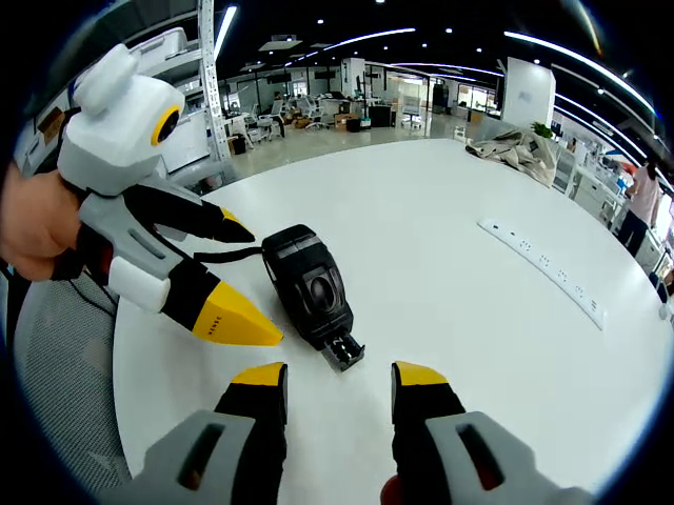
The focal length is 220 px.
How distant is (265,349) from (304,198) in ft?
0.92

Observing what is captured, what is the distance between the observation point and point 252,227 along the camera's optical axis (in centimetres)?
32.8

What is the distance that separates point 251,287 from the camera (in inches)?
9.43

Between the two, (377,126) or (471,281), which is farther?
(377,126)

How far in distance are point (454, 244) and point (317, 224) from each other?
0.649ft

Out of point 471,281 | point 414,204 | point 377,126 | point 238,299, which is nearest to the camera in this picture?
point 238,299

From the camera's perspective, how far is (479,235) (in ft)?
0.96

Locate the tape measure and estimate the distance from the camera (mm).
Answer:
(309, 293), 148 mm

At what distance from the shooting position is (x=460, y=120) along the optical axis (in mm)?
4394

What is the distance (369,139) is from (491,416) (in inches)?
161.22

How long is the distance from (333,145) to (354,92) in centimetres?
239.2

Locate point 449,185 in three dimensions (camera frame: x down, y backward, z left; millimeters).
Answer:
(-160, -421, -232)

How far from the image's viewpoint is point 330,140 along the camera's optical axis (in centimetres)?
355.3

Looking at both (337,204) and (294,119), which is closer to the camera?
(337,204)

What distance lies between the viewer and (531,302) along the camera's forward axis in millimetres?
196

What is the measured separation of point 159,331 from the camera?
0.19m

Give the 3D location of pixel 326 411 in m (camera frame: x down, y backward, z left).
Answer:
(0.118, -0.143, 0.011)

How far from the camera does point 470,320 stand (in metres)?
0.19
